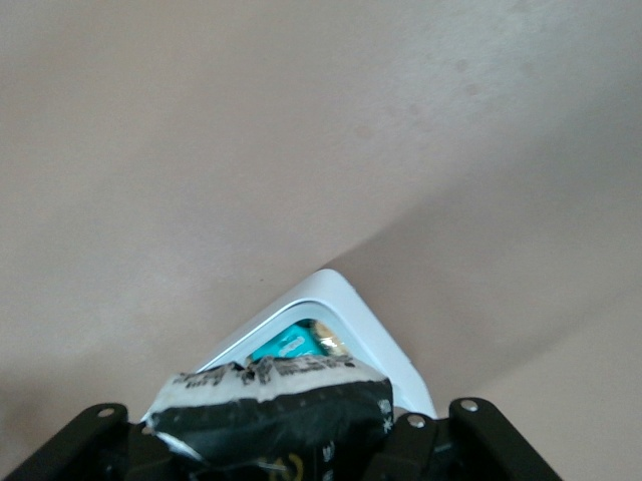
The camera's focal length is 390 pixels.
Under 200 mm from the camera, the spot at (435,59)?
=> No
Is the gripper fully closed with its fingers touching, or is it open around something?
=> Open around something
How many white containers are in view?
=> There is one white container.
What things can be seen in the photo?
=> Black-and-white packet, white container, teal packet, gold-coloured wrapper, black gripper, pale surface
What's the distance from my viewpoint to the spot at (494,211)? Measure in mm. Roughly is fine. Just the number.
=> 306
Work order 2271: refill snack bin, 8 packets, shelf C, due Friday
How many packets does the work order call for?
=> 8 packets
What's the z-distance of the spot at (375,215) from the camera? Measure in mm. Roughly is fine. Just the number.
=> 317
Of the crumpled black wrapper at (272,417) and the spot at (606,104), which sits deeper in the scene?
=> spot at (606,104)
